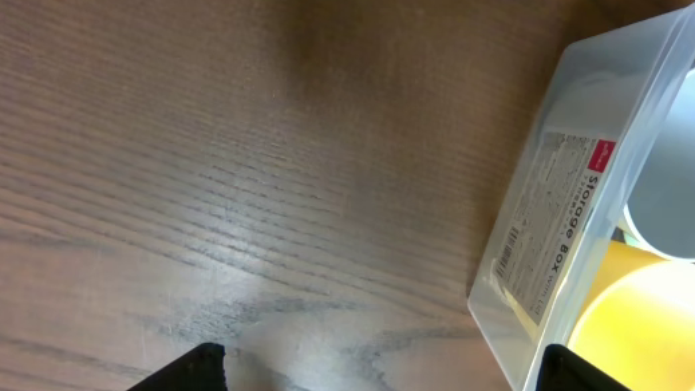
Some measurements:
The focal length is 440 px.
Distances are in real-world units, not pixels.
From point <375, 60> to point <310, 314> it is 0.144 m.
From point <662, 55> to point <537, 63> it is 0.090 m.
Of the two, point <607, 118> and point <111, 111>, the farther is point <111, 111>.
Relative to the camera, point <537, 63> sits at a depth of 0.228 m.
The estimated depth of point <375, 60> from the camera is 0.221 m.
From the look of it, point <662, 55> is 0.141 m from the camera.
